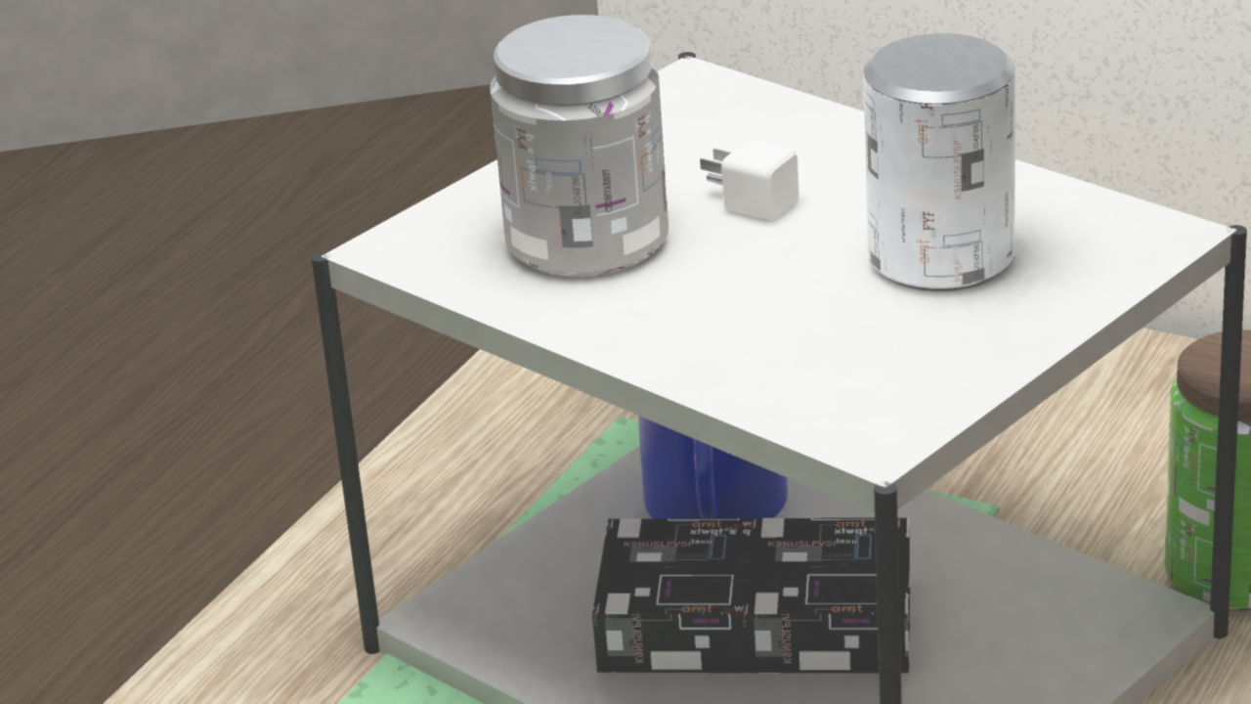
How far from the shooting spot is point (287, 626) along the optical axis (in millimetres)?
1708

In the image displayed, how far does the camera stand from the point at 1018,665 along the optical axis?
1604 mm

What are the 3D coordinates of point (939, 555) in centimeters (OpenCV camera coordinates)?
(17.9, 11.6, 169.7)

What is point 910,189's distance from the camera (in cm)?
145.2

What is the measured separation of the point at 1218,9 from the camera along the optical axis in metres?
1.817

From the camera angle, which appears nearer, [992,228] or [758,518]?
[992,228]

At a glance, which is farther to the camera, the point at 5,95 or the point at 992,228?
the point at 5,95

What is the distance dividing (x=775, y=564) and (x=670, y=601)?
0.213 feet

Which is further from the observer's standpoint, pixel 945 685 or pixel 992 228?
pixel 945 685

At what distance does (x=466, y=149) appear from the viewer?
414.4 cm

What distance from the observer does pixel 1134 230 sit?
152.2cm

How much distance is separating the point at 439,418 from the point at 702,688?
14.04 inches

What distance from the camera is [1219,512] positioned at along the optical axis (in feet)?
5.248

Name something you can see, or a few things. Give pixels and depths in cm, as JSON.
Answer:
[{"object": "jar", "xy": [580, 145], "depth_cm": 147.2}, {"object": "plug", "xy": [755, 179], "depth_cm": 154.3}]

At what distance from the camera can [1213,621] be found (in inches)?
64.40

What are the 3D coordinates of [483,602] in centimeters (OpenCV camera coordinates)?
(-8.0, 14.2, 168.6)

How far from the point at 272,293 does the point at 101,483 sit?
1.493 feet

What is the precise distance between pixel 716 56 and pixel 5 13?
91.58 inches
